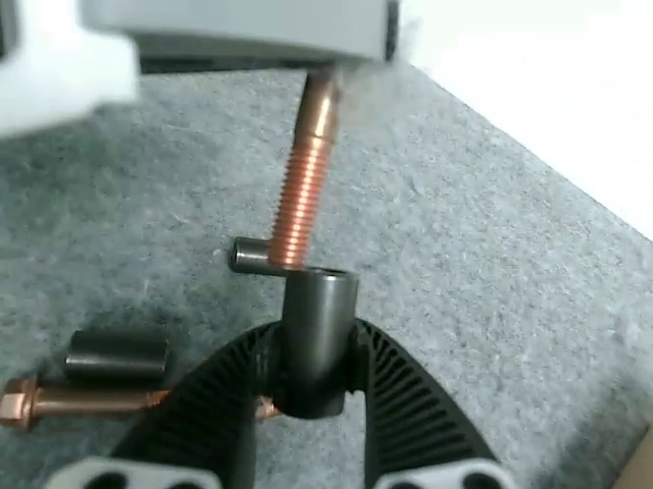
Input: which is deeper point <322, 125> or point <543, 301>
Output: Point <543, 301>
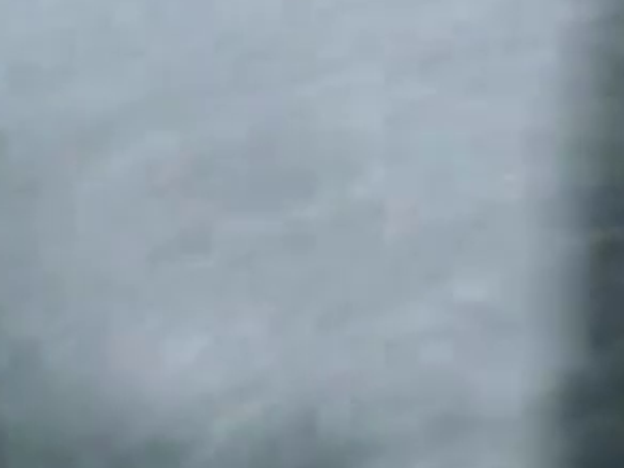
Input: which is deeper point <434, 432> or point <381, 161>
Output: Point <381, 161>
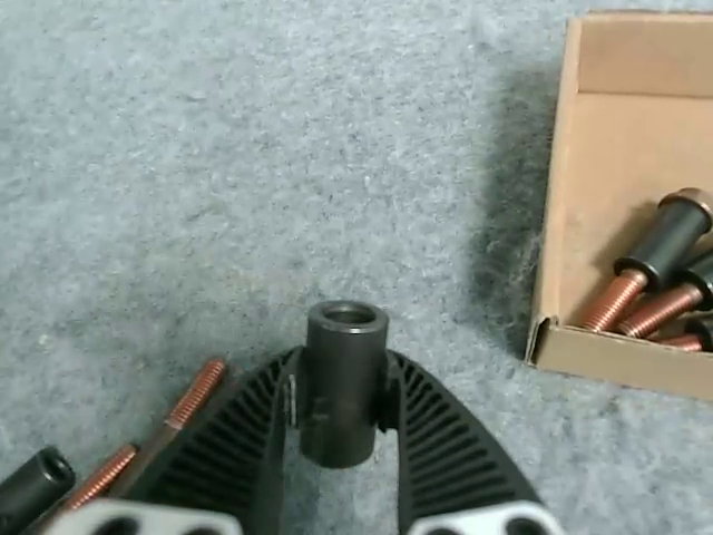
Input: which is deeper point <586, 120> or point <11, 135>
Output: Point <11, 135>
